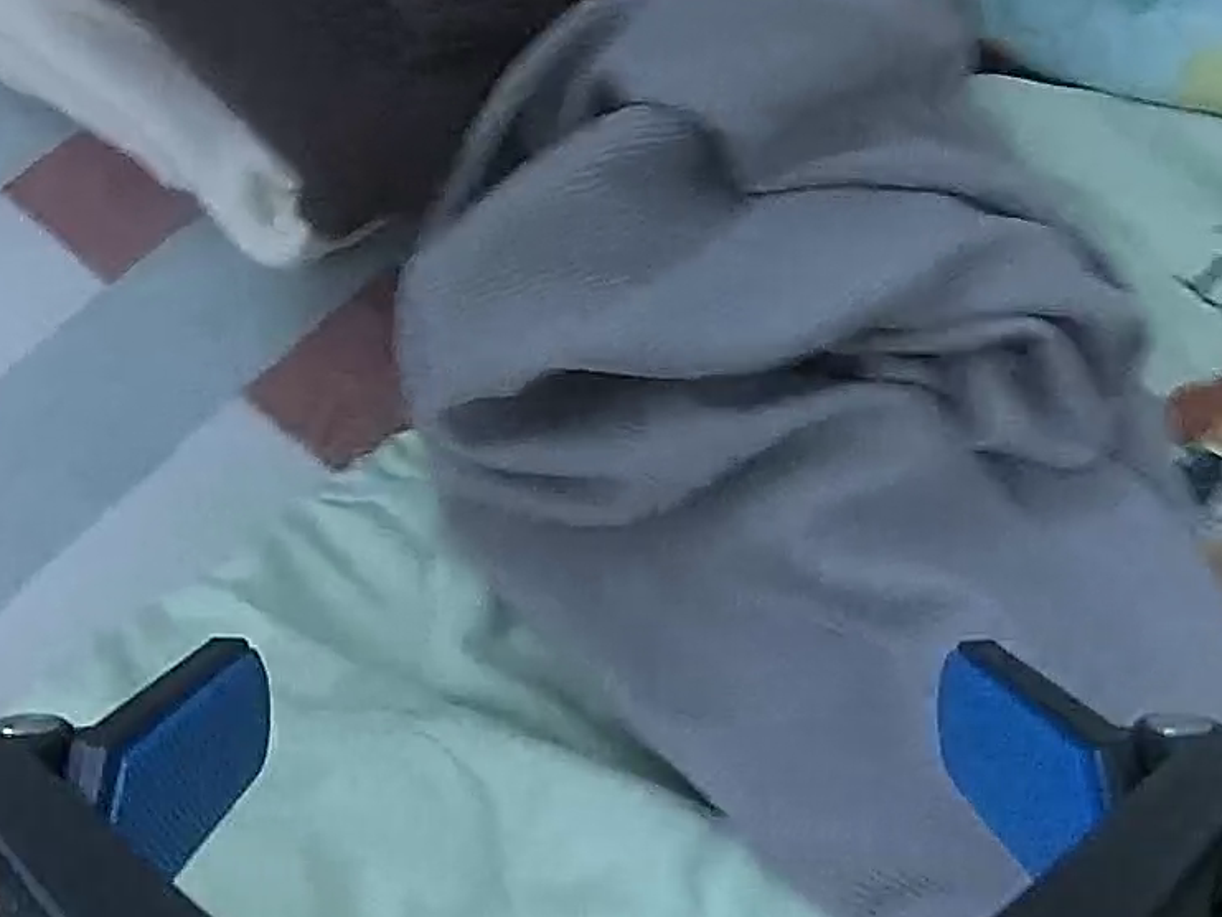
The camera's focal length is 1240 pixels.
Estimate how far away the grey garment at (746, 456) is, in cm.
31.1
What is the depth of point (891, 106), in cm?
32.3
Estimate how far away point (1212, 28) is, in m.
0.410
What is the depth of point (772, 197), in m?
0.304
